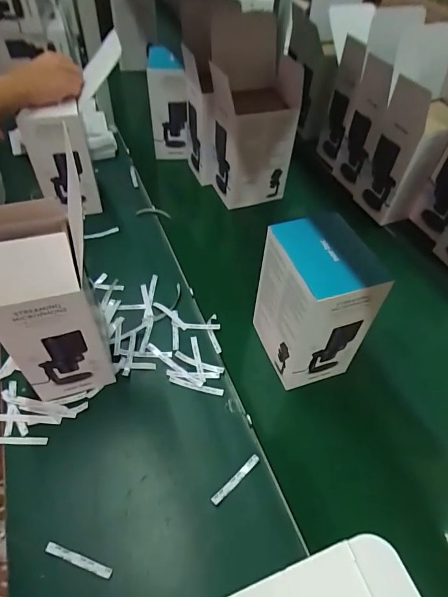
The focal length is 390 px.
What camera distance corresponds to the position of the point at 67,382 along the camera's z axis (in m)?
0.589

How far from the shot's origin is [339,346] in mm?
588

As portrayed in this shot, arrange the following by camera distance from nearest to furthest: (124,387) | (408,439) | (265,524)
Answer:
(265,524), (124,387), (408,439)

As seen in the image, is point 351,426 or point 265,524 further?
point 351,426

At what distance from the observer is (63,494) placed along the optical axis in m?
0.528

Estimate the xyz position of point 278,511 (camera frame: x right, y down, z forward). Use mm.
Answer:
(71, 277, 507)

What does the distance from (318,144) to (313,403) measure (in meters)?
0.760

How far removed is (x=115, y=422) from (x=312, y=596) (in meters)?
0.410

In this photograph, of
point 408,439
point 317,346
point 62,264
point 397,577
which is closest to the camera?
point 397,577

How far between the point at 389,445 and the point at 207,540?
789 mm

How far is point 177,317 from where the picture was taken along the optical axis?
0.721 metres

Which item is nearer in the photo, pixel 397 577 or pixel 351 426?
pixel 397 577

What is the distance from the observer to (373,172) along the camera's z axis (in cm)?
93.9

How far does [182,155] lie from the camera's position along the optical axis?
107.3cm

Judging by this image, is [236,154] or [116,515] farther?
[236,154]

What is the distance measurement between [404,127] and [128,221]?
2.091 ft

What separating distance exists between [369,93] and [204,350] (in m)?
0.691

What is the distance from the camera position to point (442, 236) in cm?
84.5

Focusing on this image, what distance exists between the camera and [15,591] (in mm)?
464

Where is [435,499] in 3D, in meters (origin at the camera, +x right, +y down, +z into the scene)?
(0.604, 0.574, 1.114)

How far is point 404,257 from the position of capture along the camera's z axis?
0.963 m

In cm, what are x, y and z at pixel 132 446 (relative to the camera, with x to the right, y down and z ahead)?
(-13.5, 21.8, 57.3)

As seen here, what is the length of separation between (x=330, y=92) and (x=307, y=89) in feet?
0.330
